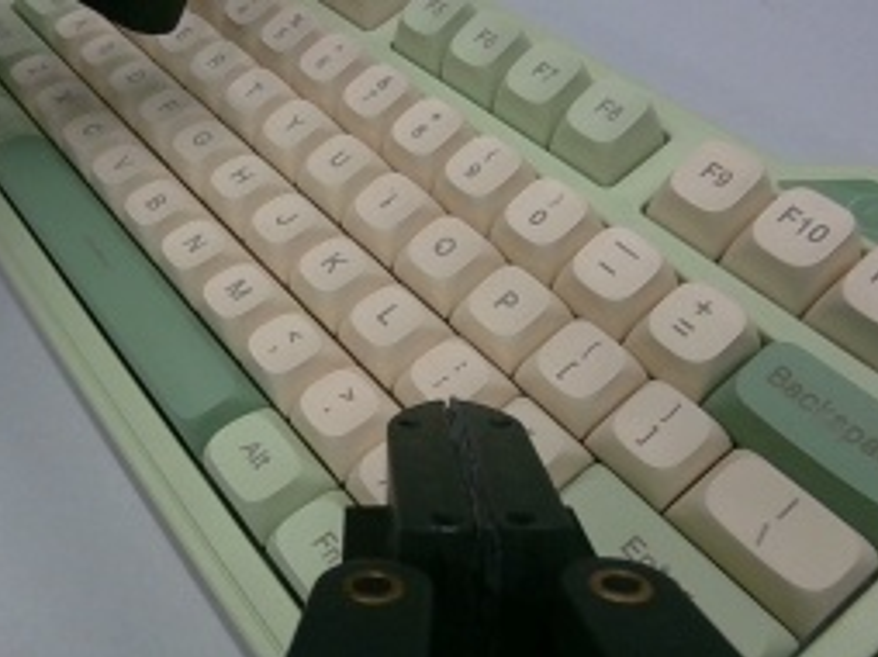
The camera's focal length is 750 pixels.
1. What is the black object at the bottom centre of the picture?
A robot gripper
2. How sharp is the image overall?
The image is somewhat soft and blurry, with little fine detail.
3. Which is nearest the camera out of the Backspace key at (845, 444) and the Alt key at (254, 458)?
Backspace key
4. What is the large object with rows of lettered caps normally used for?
Typing
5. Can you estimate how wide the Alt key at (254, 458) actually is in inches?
0.6
